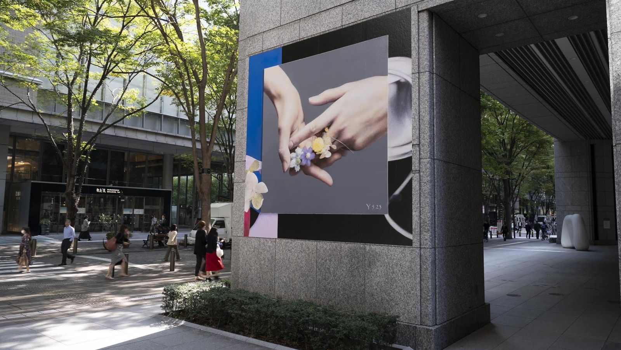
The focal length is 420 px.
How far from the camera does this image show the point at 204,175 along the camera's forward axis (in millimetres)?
14586

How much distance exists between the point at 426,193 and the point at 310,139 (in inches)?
101

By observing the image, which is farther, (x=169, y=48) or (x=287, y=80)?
(x=169, y=48)

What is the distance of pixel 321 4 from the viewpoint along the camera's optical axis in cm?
817

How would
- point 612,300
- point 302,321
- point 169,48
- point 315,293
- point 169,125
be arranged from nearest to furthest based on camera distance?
point 302,321
point 315,293
point 612,300
point 169,48
point 169,125

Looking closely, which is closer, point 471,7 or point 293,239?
point 471,7

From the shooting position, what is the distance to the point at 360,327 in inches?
223

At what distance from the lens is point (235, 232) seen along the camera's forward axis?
913cm

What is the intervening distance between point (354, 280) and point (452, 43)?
4455mm

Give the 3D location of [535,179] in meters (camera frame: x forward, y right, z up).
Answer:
(43.53, 23.45, -0.50)

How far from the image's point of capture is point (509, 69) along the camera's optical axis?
1223 centimetres

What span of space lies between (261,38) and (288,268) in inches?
197

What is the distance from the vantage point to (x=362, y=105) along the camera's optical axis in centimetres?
740

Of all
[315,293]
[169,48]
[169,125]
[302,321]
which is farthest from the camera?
[169,125]

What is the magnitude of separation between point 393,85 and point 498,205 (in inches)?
1650

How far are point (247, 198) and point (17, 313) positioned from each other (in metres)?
5.19

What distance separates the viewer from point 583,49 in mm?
11430

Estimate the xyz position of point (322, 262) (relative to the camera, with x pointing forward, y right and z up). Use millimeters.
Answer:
(7508, 219, -1564)

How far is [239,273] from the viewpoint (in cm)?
896

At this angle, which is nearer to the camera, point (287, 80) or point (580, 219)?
point (287, 80)

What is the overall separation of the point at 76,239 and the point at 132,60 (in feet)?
30.4

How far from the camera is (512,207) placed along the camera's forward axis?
39281mm

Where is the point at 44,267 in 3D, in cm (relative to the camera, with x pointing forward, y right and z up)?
(1605, -1022, -354)
